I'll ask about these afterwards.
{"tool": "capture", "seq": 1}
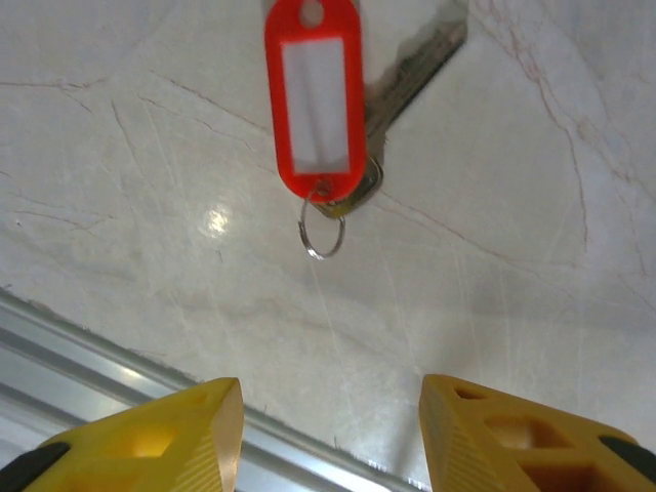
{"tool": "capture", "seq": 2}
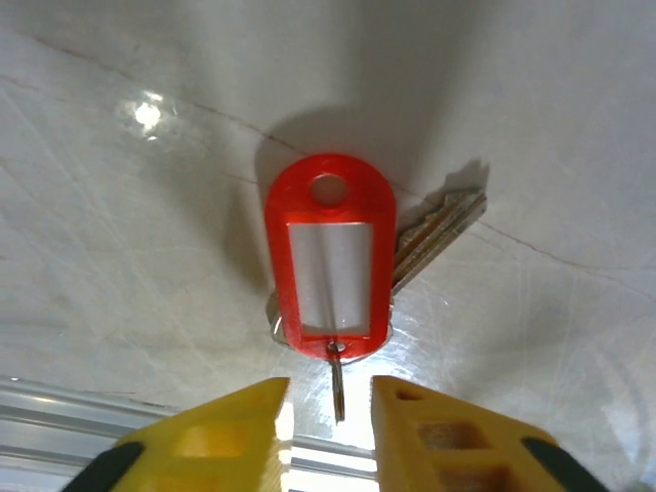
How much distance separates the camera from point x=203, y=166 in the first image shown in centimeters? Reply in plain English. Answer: From where the picture was taken, point x=203, y=166 in the first image shown is about 10.9 centimetres away.
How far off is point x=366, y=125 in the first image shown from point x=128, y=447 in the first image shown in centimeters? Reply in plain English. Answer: Point x=128, y=447 in the first image shown and point x=366, y=125 in the first image shown sit about 8.4 centimetres from each other.
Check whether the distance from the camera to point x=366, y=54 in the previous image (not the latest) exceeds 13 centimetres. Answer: no
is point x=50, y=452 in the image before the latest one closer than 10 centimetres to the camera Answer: yes
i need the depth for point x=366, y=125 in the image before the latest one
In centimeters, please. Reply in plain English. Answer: Looking through the camera, point x=366, y=125 in the image before the latest one is about 9.8 centimetres away.
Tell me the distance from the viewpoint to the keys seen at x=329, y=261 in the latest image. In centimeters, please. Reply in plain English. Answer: The distance from the camera to the keys seen at x=329, y=261 in the latest image is 7.3 centimetres.
